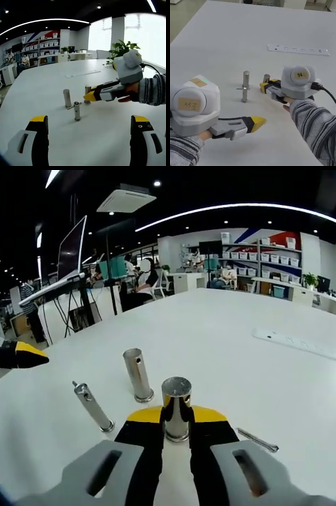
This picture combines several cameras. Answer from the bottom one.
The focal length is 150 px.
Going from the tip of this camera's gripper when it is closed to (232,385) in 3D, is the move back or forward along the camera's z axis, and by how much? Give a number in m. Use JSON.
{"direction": "forward", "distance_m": 0.050}

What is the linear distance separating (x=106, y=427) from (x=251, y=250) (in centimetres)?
554.6

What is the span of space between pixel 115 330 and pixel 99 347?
0.305 ft

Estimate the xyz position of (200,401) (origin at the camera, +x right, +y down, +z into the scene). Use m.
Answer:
(0.038, 0.075, 0.159)

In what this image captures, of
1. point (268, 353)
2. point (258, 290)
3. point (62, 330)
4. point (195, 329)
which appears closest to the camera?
point (268, 353)

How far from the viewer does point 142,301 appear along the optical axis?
2.26 metres

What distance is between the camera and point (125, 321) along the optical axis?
441mm

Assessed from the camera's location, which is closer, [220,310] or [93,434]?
[93,434]

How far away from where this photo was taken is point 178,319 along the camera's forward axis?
0.41 metres

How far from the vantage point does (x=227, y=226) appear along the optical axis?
3928 millimetres

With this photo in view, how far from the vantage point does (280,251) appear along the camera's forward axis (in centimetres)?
304.8

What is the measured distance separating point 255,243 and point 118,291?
4738 millimetres

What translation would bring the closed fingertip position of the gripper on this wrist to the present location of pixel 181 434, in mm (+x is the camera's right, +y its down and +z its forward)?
(7, 23, -11)

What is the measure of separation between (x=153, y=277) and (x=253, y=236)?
433.3cm

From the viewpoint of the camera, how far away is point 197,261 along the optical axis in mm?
3943

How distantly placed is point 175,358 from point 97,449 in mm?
202

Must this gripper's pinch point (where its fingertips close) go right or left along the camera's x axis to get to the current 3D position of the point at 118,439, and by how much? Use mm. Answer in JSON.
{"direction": "left", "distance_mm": 31}

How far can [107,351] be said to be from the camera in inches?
11.15

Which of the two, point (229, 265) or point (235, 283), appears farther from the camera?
point (229, 265)

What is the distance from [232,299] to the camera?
2.056 ft

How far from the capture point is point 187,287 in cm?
324.5

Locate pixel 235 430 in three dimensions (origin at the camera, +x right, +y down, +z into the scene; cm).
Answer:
(6.8, 9.2, 11.7)

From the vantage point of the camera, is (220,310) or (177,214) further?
(177,214)

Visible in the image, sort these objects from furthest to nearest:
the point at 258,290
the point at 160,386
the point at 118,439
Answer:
1. the point at 258,290
2. the point at 160,386
3. the point at 118,439

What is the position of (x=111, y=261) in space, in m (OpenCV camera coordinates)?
(-0.631, -0.855, 1.424)

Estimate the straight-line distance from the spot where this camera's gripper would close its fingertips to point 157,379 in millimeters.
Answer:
81

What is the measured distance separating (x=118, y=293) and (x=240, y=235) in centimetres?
493.7
